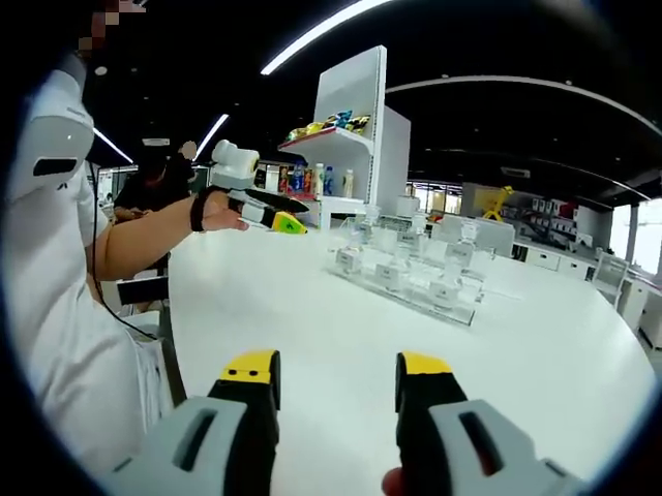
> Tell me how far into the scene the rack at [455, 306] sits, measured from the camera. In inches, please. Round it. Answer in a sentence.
Measured from the camera, the rack at [455, 306] is 12 in away.
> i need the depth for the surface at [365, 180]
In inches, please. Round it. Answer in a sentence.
The estimated depth of the surface at [365, 180] from the camera is 49 in.
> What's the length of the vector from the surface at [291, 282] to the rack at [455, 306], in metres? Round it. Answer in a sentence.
distance from the surface at [291, 282] to the rack at [455, 306] is roughly 0.30 m
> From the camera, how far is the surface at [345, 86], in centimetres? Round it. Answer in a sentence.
In this image, the depth of the surface at [345, 86] is roughly 129 cm.
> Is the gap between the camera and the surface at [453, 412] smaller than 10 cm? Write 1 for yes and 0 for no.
1
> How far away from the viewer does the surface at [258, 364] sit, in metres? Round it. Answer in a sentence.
The distance from the camera to the surface at [258, 364] is 0.08 m.
